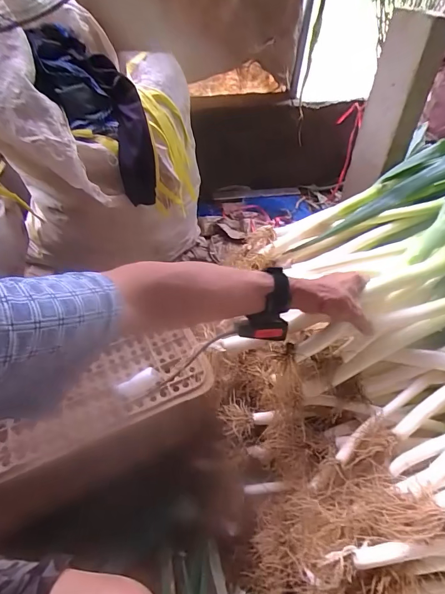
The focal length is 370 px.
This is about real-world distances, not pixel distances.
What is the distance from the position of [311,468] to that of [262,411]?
0.378ft

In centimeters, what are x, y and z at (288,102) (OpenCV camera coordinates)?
(23.1, -67.6, 128.7)

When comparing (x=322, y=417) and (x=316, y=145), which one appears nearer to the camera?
(x=322, y=417)

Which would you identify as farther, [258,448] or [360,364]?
[258,448]

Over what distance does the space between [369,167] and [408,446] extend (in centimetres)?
87.4

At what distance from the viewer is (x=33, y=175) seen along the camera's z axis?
2.824 ft

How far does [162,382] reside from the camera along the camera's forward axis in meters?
0.666

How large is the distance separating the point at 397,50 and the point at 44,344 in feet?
3.237

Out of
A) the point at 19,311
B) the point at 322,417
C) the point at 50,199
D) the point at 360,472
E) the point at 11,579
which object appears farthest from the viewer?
the point at 50,199

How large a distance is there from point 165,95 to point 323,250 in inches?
19.65

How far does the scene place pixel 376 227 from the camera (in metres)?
0.760

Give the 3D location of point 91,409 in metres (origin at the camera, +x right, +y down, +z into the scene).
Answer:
(-0.224, 0.192, 0.631)

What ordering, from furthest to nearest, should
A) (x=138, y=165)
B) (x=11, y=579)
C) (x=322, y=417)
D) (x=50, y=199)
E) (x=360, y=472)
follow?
1. (x=50, y=199)
2. (x=138, y=165)
3. (x=322, y=417)
4. (x=360, y=472)
5. (x=11, y=579)

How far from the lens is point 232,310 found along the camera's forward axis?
0.435 m

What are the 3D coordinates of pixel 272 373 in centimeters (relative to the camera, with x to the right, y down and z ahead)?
(8.6, 13.2, 63.4)

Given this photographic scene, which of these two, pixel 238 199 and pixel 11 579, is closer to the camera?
pixel 11 579

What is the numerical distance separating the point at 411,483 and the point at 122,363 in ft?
1.627

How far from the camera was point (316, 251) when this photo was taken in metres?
0.769

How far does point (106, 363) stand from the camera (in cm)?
68.8

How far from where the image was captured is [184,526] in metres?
0.766

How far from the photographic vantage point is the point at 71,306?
294 millimetres

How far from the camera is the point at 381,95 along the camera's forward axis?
0.940 m

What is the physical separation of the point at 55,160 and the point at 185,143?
346 mm
